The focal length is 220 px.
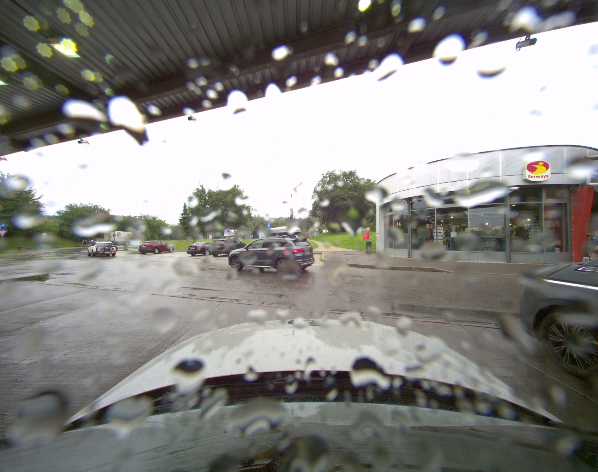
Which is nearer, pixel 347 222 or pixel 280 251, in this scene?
pixel 280 251

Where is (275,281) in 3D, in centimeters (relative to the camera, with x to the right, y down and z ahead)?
(-97, 159, 775)

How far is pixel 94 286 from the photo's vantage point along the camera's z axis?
746 cm

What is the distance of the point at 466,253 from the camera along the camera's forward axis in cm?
1166

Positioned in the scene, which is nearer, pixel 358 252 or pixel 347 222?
pixel 358 252

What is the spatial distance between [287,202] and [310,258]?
14.0m

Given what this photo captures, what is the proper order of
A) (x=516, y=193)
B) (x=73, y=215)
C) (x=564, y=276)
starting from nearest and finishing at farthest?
(x=564, y=276)
(x=516, y=193)
(x=73, y=215)

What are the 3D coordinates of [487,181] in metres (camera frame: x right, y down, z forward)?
(9.03, -2.56, 10.95)

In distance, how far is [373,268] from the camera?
33.9ft

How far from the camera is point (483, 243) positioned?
460 inches

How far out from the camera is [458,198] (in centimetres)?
1337

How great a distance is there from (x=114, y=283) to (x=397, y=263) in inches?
455

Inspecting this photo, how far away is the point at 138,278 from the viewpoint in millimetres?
8782

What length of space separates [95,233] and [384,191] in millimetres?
74119

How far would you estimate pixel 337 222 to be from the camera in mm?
45173

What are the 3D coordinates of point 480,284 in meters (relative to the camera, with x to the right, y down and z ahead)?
(5.48, 1.53, 6.93)

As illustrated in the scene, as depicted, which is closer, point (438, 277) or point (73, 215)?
point (438, 277)

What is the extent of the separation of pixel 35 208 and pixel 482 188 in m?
66.7

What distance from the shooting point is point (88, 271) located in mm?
11109

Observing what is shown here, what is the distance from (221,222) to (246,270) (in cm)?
5628

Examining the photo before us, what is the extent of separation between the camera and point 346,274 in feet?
29.3

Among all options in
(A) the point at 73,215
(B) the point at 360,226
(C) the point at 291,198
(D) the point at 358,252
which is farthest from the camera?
(A) the point at 73,215

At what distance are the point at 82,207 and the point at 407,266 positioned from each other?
3102 inches
